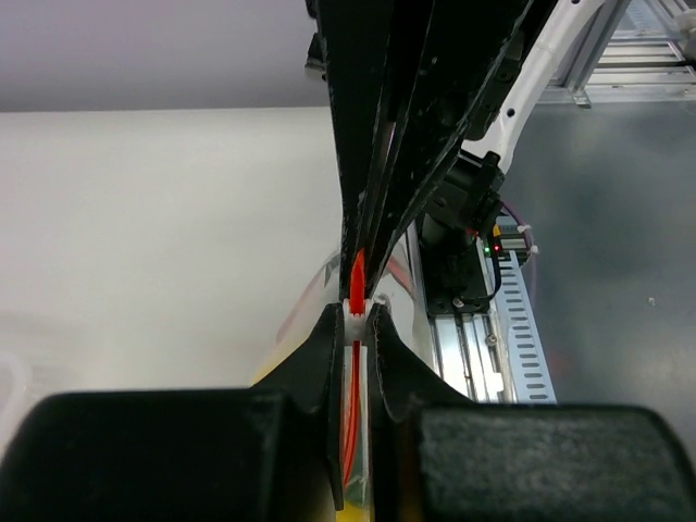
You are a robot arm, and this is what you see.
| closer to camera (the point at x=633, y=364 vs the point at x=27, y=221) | The point at x=633, y=364 |
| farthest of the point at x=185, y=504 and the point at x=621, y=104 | The point at x=621, y=104 |
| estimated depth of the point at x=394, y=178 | 13.2 centimetres |
